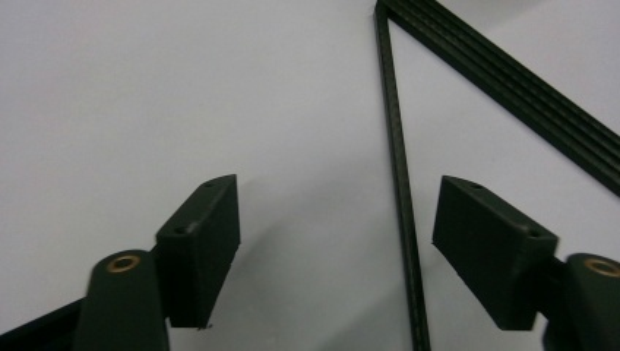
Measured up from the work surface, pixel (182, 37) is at 0 cm.
